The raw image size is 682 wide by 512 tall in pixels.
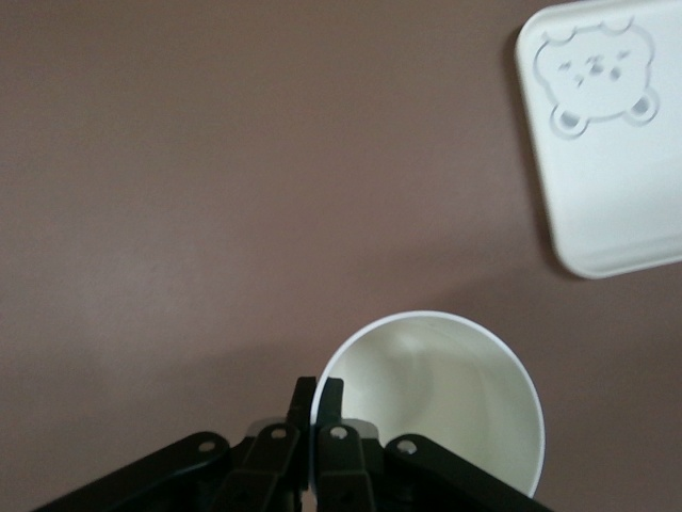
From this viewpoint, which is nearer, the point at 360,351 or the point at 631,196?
the point at 360,351

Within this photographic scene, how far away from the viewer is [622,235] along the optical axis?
0.342 meters

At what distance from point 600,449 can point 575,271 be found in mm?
151

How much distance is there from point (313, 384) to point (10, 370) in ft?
1.001

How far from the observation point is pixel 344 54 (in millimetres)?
336

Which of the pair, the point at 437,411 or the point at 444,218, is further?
the point at 444,218

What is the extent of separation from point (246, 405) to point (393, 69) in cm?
29.8

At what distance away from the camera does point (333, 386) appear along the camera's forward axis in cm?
15.3

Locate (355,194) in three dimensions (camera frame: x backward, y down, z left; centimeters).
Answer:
(-33.6, -5.3, -0.9)

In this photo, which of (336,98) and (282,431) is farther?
(336,98)

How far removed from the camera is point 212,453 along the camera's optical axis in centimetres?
10.8

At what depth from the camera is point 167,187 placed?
1.081 ft

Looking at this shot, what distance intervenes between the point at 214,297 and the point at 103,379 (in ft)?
0.360

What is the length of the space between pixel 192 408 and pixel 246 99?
0.826 feet

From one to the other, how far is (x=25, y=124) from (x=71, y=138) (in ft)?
0.124

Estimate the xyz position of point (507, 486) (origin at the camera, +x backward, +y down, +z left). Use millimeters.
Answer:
(-94, 52, -37)

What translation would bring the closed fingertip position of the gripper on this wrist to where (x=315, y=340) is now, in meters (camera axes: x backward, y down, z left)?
(-0.169, 0.002, 0.013)

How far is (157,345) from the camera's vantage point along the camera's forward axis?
329 millimetres

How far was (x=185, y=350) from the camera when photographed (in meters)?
0.329

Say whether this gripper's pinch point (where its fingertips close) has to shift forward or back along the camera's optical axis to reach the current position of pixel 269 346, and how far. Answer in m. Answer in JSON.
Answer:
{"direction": "forward", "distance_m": 0.168}

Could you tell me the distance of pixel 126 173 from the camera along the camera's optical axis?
12.92 inches

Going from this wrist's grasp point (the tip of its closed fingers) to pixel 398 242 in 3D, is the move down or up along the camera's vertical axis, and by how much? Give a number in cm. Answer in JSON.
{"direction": "up", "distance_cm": 7.7}

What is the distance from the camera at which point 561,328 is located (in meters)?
0.341

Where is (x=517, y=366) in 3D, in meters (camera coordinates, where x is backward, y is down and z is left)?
(-0.149, 0.038, -0.063)

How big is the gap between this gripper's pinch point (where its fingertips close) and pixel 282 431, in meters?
0.047

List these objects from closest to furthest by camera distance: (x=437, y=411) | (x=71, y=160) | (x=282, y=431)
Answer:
(x=282, y=431) → (x=437, y=411) → (x=71, y=160)

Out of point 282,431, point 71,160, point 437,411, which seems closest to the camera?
point 282,431
